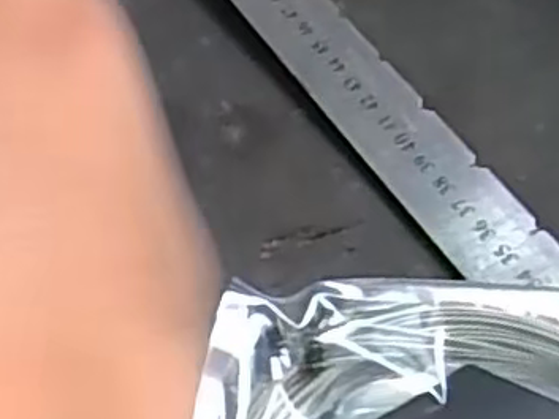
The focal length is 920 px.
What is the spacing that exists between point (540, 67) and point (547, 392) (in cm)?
13.2

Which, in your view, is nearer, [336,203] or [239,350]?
[239,350]

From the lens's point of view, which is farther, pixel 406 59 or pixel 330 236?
pixel 406 59

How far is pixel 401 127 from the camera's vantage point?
0.298 m

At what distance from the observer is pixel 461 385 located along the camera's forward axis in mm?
248

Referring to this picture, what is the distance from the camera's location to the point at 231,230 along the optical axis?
0.289 m

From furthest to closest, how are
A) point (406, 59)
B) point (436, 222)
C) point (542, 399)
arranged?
point (406, 59) → point (436, 222) → point (542, 399)

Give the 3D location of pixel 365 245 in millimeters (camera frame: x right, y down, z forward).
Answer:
(26, 11, 285)

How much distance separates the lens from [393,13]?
346 mm

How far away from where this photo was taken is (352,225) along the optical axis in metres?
0.289

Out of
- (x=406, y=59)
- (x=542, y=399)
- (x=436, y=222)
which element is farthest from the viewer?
(x=406, y=59)

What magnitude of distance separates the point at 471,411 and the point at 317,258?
0.068 meters

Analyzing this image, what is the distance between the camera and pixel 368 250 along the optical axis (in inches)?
11.17

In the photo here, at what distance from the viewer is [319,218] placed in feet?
0.953

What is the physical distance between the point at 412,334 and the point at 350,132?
77mm

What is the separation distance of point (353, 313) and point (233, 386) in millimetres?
39

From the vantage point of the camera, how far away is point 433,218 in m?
0.284

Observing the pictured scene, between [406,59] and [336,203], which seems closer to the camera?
[336,203]

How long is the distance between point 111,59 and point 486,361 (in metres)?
0.139

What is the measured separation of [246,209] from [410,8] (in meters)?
0.113

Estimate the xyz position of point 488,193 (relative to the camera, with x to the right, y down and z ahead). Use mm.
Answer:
(64, -5, 280)

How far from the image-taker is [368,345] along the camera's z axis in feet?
0.835

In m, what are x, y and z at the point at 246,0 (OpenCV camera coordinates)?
(-0.012, -0.078, 0.338)
